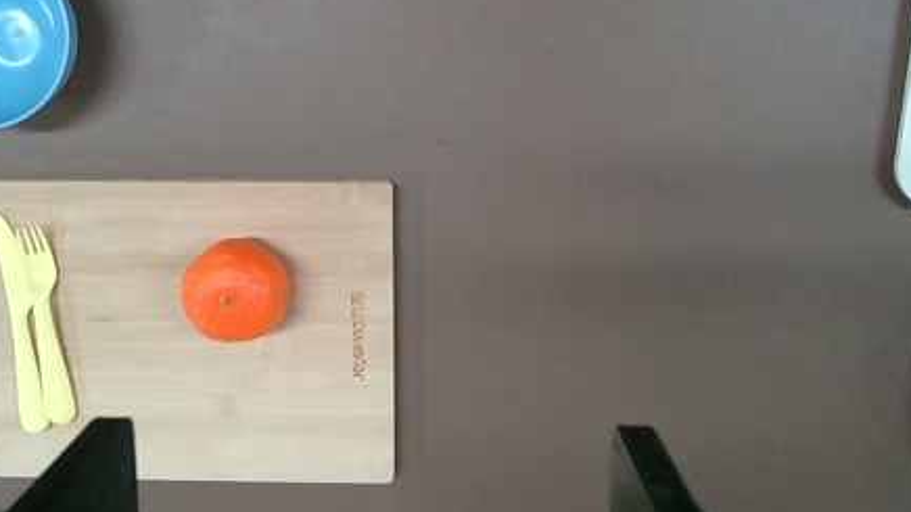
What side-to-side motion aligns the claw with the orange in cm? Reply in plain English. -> Close to 12.3 cm left.
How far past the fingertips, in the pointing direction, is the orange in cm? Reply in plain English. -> I'd say 39.8 cm.
